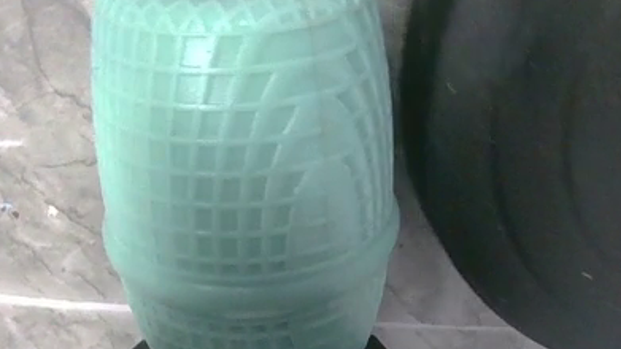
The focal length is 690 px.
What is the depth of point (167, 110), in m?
0.09
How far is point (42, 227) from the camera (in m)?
0.14
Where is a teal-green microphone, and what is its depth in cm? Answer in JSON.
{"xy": [243, 151], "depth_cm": 9.1}
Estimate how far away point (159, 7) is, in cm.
8.7
